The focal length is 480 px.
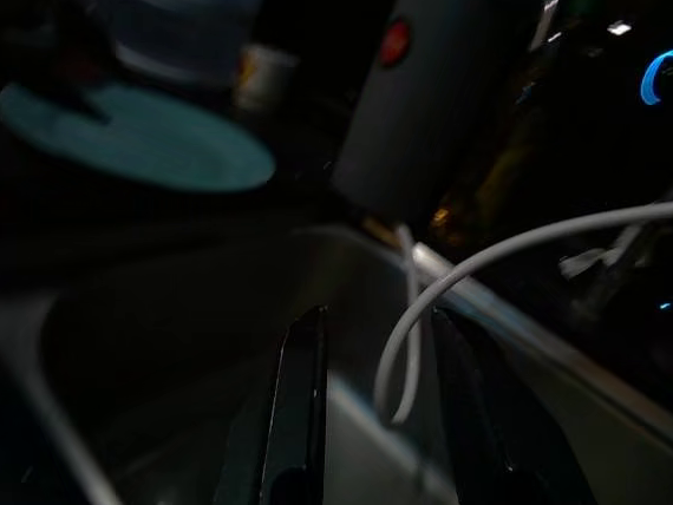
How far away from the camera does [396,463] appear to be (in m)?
0.489

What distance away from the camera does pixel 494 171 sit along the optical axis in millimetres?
465

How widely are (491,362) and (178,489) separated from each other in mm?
398

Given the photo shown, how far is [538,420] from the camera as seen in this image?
0.242 feet

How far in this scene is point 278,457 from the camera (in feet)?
0.221

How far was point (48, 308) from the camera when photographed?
27.3 centimetres

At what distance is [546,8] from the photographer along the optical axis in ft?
1.019

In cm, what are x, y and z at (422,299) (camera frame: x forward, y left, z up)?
(34.9, -6.3, -3.4)

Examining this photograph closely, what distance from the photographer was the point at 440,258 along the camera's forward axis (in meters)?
0.488

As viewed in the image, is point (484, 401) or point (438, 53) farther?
point (438, 53)

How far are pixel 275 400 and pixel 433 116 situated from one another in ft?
1.344

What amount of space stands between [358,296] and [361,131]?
17.1 cm

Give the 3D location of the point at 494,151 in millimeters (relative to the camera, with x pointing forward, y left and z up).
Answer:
(461, -154, 99)

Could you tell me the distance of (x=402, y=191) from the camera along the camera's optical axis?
481mm

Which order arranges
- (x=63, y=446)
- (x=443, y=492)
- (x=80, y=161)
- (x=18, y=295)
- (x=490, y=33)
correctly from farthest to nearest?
(x=443, y=492) → (x=490, y=33) → (x=80, y=161) → (x=18, y=295) → (x=63, y=446)

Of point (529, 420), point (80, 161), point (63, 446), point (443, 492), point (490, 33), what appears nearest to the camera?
point (529, 420)

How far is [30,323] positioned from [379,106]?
1.106ft

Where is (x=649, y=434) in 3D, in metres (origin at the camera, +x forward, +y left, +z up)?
(0.384, -0.256, -0.149)

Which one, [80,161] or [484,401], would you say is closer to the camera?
[484,401]

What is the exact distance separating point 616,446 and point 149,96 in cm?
54.2

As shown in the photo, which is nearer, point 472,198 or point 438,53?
point 438,53

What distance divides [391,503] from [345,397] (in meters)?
0.115

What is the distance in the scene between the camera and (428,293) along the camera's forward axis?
35.0 cm
